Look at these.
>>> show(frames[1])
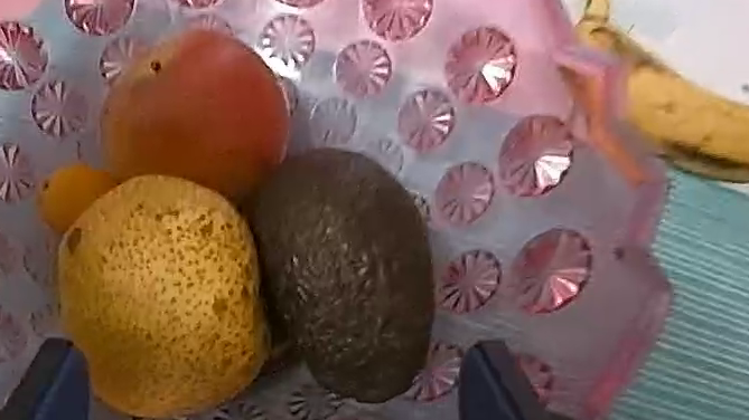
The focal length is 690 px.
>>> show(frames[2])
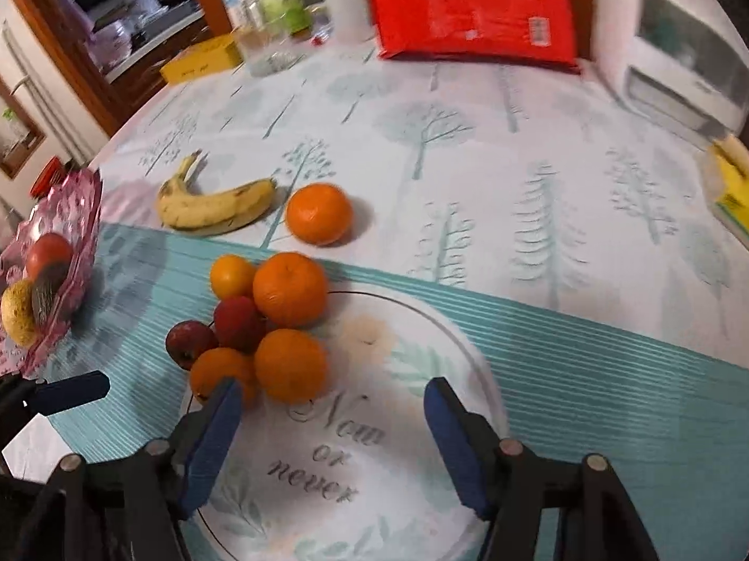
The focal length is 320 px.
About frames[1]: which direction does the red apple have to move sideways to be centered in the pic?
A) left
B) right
B
